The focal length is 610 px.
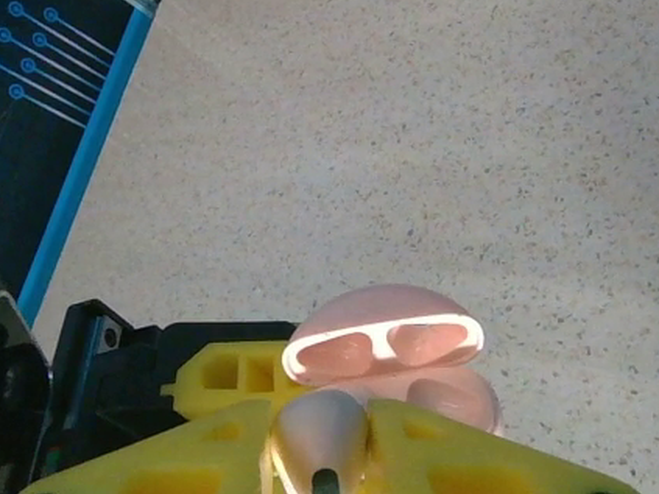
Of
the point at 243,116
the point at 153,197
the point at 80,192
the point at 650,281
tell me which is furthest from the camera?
the point at 80,192

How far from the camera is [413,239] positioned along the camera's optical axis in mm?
400

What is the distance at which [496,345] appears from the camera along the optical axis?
13.51 inches

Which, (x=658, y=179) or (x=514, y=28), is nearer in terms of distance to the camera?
(x=658, y=179)

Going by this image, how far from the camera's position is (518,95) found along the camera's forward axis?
387 mm

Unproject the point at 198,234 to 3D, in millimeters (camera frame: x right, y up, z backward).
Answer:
(-117, 12, -542)

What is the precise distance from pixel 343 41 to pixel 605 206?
273 millimetres

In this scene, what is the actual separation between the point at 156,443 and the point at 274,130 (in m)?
0.467

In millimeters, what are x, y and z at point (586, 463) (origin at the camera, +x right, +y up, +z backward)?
(121, -102, -298)

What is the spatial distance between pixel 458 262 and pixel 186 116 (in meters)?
0.369

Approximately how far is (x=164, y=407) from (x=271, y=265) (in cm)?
31.5

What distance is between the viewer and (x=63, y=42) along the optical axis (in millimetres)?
759

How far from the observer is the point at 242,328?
171 millimetres

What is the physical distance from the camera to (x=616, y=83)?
1.145 ft

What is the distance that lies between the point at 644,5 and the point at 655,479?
25.9 centimetres

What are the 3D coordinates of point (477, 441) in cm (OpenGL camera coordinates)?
(1.8, -2.4, -7.7)

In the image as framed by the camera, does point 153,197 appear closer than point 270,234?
No

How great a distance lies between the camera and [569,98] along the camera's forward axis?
36.4cm

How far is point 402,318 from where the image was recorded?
140 mm

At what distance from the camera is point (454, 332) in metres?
0.144

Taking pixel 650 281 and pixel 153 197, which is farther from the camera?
pixel 153 197

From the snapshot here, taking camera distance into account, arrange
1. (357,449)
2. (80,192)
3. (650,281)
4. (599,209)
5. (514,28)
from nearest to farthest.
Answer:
(357,449), (650,281), (599,209), (514,28), (80,192)

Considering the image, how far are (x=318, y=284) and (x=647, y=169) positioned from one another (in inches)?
8.65
